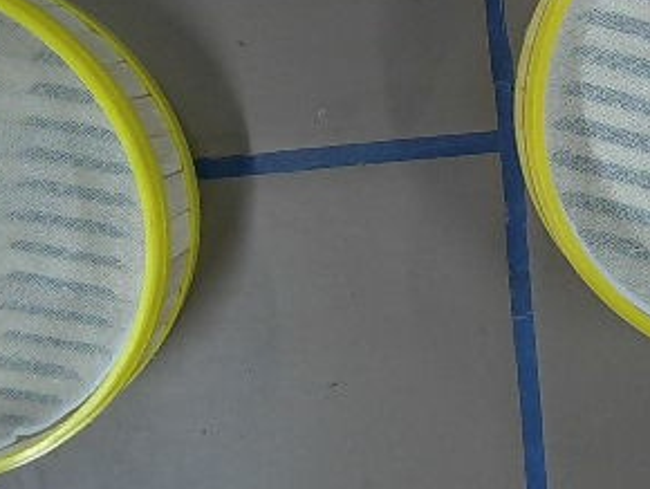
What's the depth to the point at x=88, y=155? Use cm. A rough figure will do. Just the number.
47
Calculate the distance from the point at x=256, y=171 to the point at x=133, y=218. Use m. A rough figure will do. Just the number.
0.06
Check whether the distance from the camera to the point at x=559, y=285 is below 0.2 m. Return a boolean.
false
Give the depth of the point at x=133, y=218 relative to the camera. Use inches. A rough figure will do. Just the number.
19
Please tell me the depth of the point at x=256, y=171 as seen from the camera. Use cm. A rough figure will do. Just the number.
49
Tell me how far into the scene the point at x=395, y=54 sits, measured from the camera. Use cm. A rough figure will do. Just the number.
48
